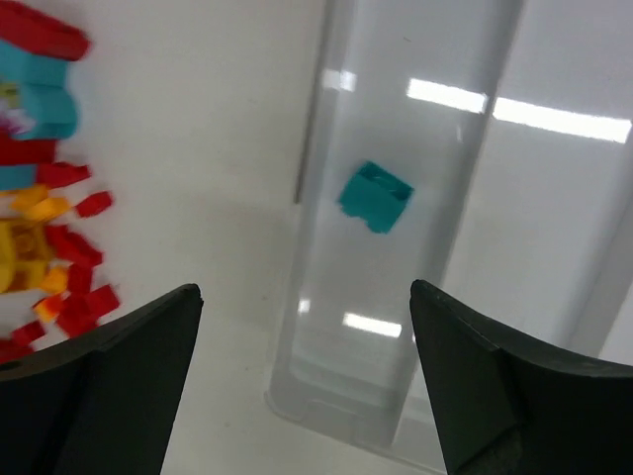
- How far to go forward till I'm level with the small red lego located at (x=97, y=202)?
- About 12 centimeters.
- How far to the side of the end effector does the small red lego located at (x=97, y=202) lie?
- 15 centimeters left, approximately.
